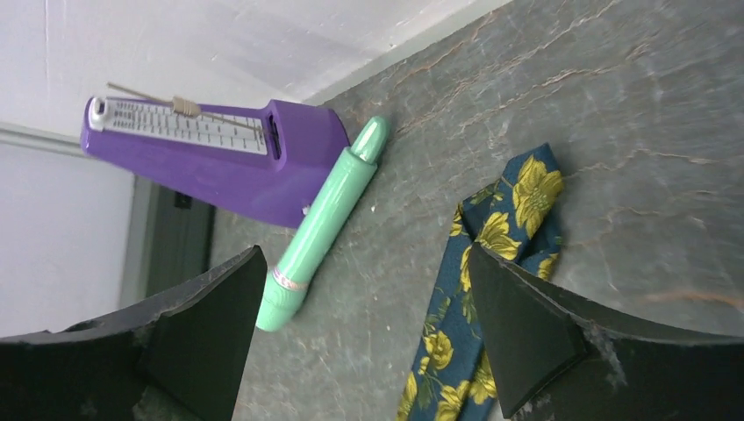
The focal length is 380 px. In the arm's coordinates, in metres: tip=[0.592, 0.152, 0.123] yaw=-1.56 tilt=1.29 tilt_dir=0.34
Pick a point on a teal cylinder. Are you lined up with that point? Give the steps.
Teal cylinder: at (290, 276)
Where the gripper would land if it went straight down: (507, 272)
Offset right in the picture ≈ -0.199 m
Offset up in the picture ≈ 0.009 m
Picture right, in the arm's axes = (cos(yaw), sin(yaw)) = (cos(-1.56), sin(-1.56)) = (0.011, -1.000)
Picture up, in the arm's axes = (-sin(yaw), cos(yaw)) = (1.000, 0.011)
Move = offset right · picture right + offset up · picture up = -0.199 · (0.011, -1.000) + 0.009 · (1.000, 0.011) = (0.007, 0.199) m
New position = tip + move = (0.592, 0.152) + (0.007, 0.199) = (0.599, 0.351) m
Length of the move = √(0.007² + 0.199²) = 0.199 m
Lined up (within 0.02 m)? 0.199 ≥ 0.02, so no
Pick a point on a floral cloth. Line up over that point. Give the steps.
Floral cloth: at (504, 219)
Where the gripper would land if it went straight down: (507, 272)
Offset right in the picture ≈ 0.009 m
Offset up in the picture ≈ 0.027 m
Picture right, in the arm's axes = (cos(yaw), sin(yaw)) = (cos(-1.56), sin(-1.56)) = (0.011, -1.000)
Picture up, in the arm's axes = (-sin(yaw), cos(yaw)) = (1.000, 0.011)
Move = offset right · picture right + offset up · picture up = 0.009 · (0.011, -1.000) + 0.027 · (1.000, 0.011) = (0.027, -0.009) m
New position = tip + move = (0.592, 0.152) + (0.027, -0.009) = (0.619, 0.143) m
Length of the move = √(0.027² + (-0.009)²) = 0.028 m
Lined up already (within 0.02 m)? 0.028 ≥ 0.02, so no
